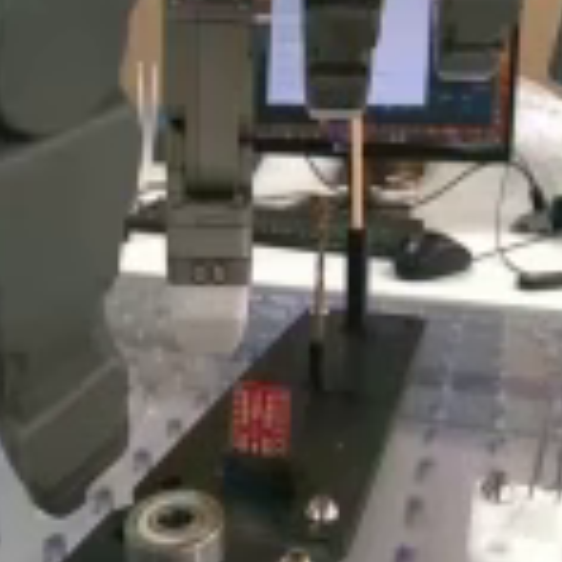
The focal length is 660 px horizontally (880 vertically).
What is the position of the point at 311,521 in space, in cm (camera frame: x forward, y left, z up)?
(18.3, -0.9, -5.1)

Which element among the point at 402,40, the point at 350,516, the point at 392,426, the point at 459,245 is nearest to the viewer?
the point at 350,516

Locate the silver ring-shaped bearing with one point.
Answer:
[173, 535]

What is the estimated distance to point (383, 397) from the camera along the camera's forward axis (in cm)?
25.7

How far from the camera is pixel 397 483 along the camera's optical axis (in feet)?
0.70

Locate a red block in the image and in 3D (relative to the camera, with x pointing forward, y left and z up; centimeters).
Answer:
[264,416], at (20.4, 0.5, -3.2)

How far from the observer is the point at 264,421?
0.670 feet

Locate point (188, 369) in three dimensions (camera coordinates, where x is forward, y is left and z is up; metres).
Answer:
(0.304, 0.043, -0.031)

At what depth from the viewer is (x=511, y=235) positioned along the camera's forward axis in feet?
3.06

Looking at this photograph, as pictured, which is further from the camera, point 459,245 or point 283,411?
point 459,245

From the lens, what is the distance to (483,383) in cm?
28.9

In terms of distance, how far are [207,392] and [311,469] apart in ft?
0.28

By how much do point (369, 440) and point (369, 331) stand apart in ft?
0.35

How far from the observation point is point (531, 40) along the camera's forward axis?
237.8 cm

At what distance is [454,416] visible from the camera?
0.848 feet

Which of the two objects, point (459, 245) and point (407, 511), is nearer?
point (407, 511)

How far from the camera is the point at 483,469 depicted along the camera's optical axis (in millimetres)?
221

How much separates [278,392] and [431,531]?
5.6cm

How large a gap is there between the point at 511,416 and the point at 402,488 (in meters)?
0.07
